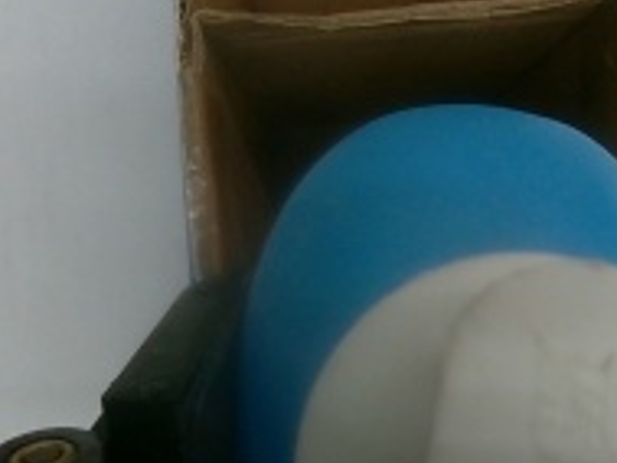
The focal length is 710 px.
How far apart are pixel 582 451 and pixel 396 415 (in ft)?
0.05

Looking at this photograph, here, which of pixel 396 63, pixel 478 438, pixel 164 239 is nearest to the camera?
pixel 478 438

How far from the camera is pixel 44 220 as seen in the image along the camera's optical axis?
0.33 meters

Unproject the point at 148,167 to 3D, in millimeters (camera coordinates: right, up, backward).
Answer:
(-71, 28, -330)

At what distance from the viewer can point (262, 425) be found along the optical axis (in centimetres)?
8.0

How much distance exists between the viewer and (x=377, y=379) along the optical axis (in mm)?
62

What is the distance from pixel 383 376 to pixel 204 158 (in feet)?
0.34

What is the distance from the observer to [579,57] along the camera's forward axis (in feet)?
0.58

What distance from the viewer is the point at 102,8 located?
1.096 feet

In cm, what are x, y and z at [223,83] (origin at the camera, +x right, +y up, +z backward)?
(-2.1, 3.7, -18.5)

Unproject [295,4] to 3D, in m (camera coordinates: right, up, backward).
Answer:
(-0.005, 0.098, -0.316)

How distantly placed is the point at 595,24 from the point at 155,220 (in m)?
0.22

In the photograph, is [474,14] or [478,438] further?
[474,14]

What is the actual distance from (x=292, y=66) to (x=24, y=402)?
0.23m

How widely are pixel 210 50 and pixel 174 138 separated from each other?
16.9cm

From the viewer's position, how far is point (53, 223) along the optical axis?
33.3 cm

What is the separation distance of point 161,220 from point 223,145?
0.514ft

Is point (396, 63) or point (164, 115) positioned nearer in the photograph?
point (396, 63)

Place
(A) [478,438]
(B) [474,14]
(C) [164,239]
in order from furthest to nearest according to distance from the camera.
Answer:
(C) [164,239] > (B) [474,14] > (A) [478,438]

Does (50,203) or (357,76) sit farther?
(50,203)

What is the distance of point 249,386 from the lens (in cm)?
8.3

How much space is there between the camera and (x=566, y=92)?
0.19 m

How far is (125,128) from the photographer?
0.33m
